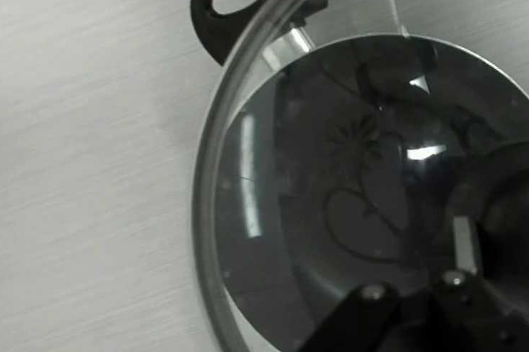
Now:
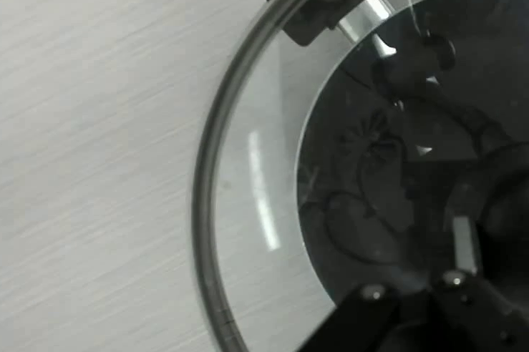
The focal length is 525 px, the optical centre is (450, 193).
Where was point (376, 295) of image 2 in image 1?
on the gripper
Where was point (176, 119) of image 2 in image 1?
[127, 108]
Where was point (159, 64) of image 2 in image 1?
[116, 56]
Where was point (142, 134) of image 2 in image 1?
[95, 118]
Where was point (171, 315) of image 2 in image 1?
[110, 283]
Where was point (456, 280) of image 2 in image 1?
on the gripper
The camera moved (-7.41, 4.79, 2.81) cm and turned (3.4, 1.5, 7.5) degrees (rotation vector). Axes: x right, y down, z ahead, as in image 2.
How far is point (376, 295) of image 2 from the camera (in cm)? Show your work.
Same point in image 1: it moves with the camera, so can't triangulate
Depth by eye ≈ 11.6 cm
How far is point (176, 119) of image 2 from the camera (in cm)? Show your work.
Same point in image 1: (127, 108)
Lens distortion: small
With the camera's turn undone = (127, 108) rotated by (-3.4, -1.5, -7.5) degrees = (103, 183)
Shift in x = 103 − 176 = -73 px
Pixels from centre = 103 − 450 = -347 px
Depth = (focal length × move right − pixels from centre × move ahead) ÷ shift = (525 × (-7.41) − (-347) × 2.81) ÷ (-73) = (-3890.25 − (-975.07)) ÷ (-73) = -2915.18 ÷ (-73) = 39.9 cm
